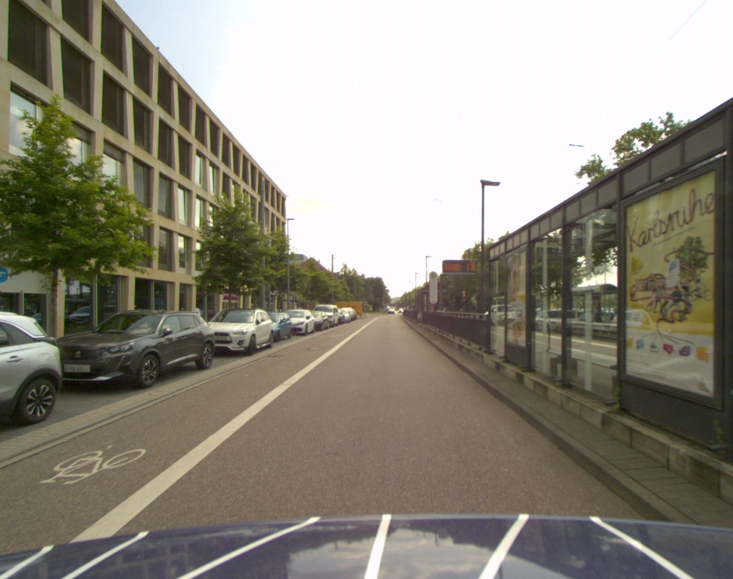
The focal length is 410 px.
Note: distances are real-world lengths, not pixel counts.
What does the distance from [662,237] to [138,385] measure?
28.6ft

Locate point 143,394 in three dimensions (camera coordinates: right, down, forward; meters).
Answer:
(-4.40, 2.11, 8.20)

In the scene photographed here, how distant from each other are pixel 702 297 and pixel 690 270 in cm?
26

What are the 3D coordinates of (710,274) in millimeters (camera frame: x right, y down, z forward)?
(2575, -111, 2894)

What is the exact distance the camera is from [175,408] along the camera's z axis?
7422mm

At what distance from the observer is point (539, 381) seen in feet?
22.0

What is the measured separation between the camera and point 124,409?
7.27 meters

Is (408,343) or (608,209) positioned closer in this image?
(608,209)

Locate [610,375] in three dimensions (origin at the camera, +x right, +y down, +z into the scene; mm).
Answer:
(3011, 1063, 4766)

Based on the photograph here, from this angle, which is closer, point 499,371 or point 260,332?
point 499,371

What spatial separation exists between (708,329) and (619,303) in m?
1.10

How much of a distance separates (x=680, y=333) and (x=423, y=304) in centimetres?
2587

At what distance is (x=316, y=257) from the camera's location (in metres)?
51.5

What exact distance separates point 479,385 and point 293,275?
96.5 feet

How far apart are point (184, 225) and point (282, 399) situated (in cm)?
2877

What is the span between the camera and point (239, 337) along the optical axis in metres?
13.8

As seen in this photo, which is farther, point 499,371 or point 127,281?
point 127,281

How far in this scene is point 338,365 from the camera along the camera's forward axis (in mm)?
12082

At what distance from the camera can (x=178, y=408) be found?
7.42 metres

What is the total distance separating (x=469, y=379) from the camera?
28.5 feet

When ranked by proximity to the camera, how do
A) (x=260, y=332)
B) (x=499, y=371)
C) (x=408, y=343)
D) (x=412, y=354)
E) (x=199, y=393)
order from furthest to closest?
(x=408, y=343), (x=260, y=332), (x=412, y=354), (x=199, y=393), (x=499, y=371)

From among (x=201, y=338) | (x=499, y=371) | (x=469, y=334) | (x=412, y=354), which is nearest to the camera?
(x=499, y=371)

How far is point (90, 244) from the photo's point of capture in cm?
1173
